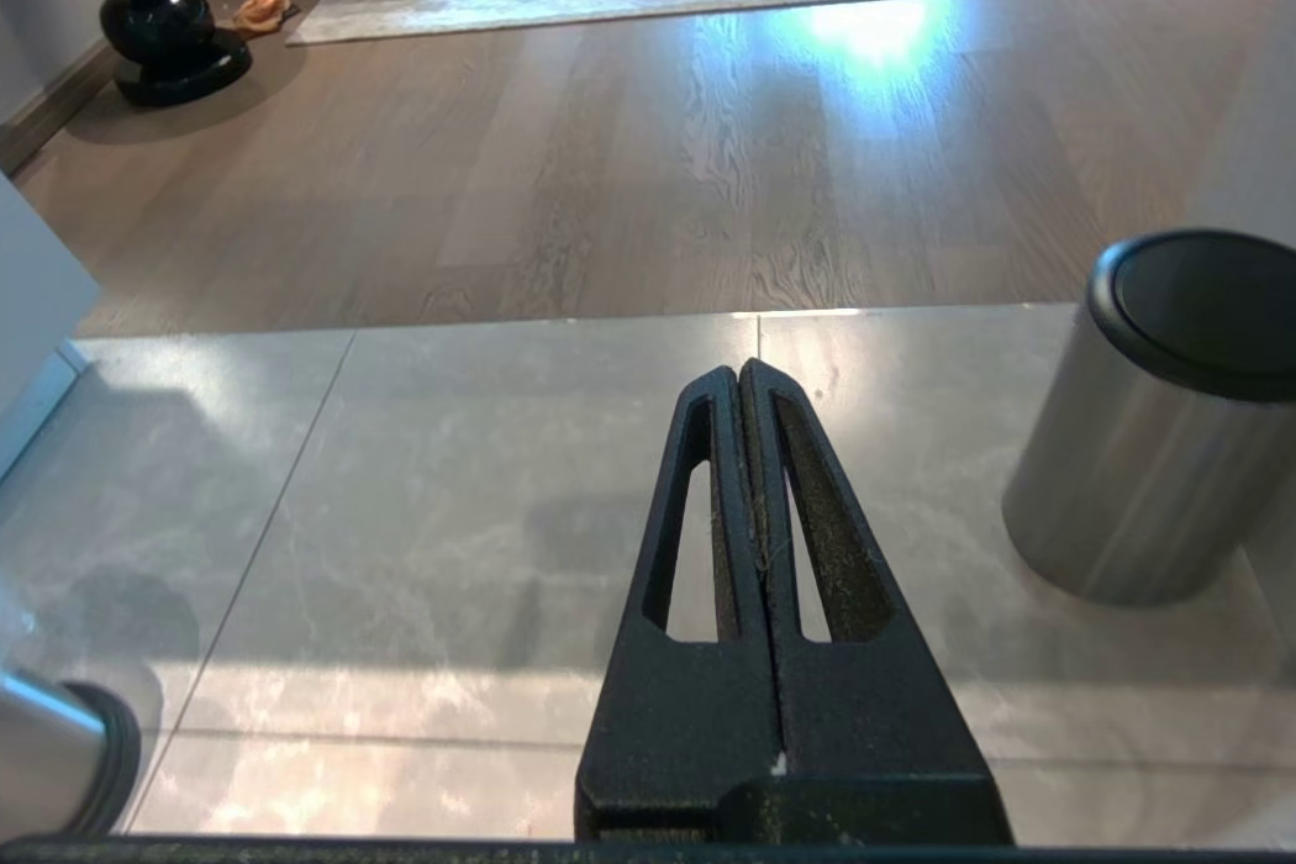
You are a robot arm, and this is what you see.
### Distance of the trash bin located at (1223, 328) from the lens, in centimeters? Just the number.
57.8

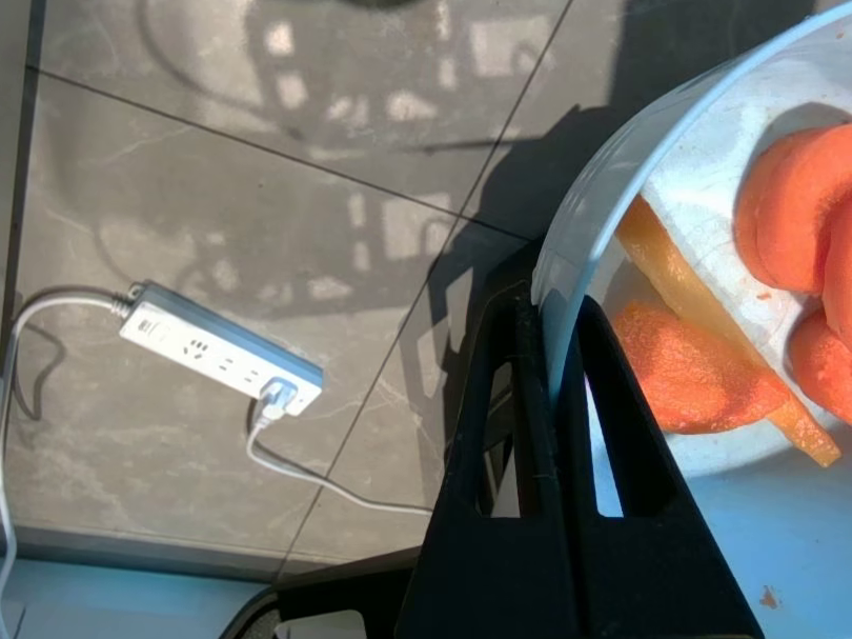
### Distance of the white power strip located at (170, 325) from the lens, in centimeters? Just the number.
66.4

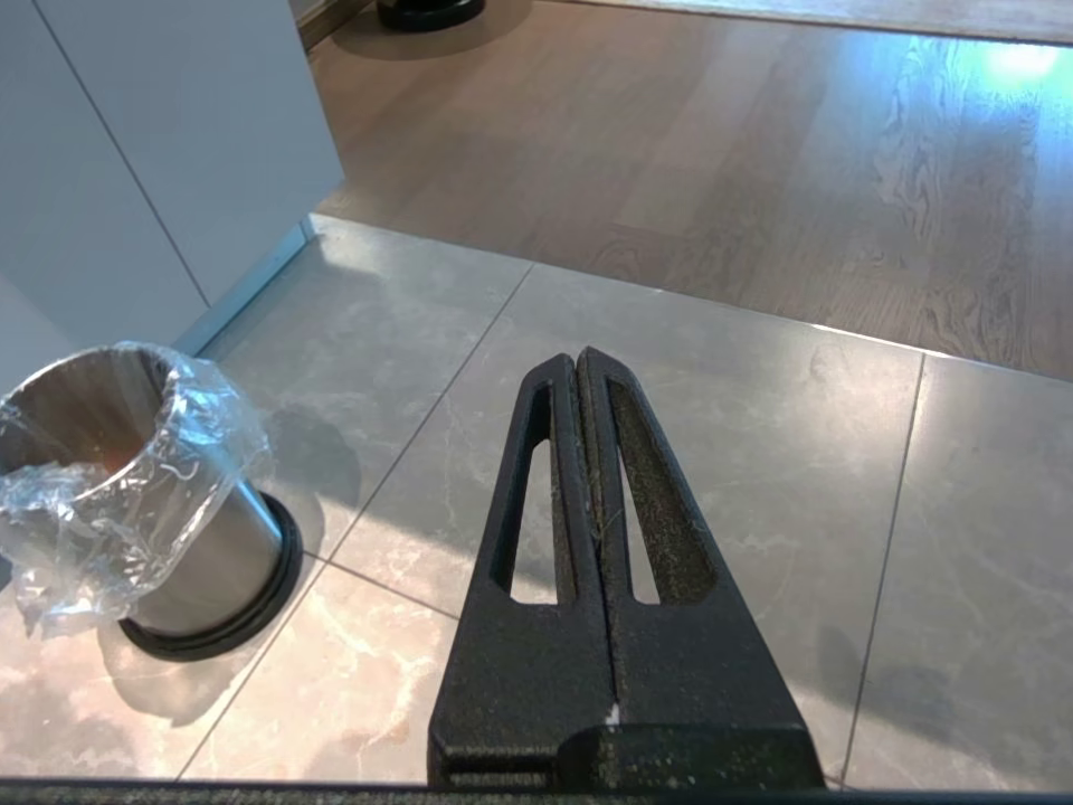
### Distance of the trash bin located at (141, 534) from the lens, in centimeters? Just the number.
59.8

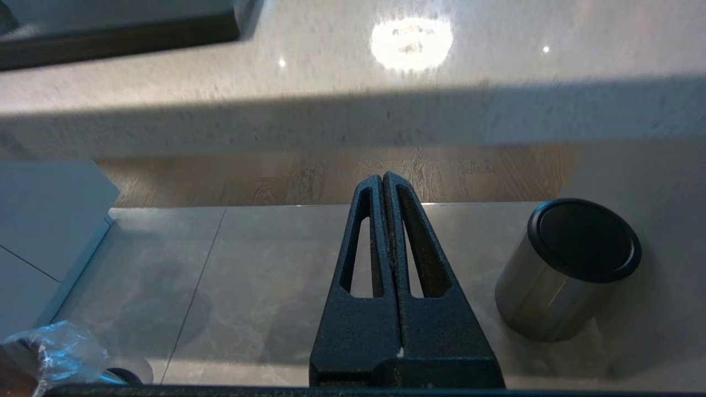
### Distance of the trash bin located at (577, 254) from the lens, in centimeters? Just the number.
64.5

